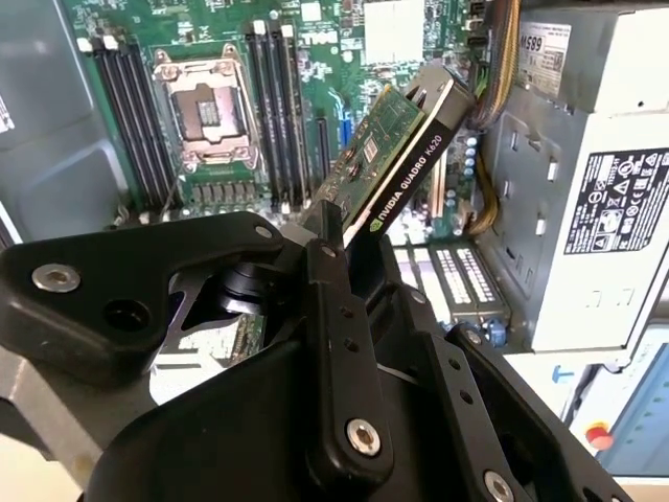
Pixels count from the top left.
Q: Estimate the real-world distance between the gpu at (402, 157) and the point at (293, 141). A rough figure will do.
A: As the crow flies, the gpu at (402, 157) to the point at (293, 141) is 244 millimeters.
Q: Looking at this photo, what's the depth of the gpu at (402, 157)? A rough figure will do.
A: Seen from the camera, the gpu at (402, 157) lies at a depth of 133 millimeters.
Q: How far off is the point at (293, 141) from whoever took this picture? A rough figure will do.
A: Along the camera's viewing axis, the point at (293, 141) is 361 millimeters out.
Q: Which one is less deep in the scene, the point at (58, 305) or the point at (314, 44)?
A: Looking at the point at (58, 305) and the point at (314, 44), the camera sits closer to the point at (58, 305).
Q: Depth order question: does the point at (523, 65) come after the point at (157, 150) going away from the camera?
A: No.
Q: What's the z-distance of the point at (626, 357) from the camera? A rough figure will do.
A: The point at (626, 357) sits 294 millimeters from the camera.
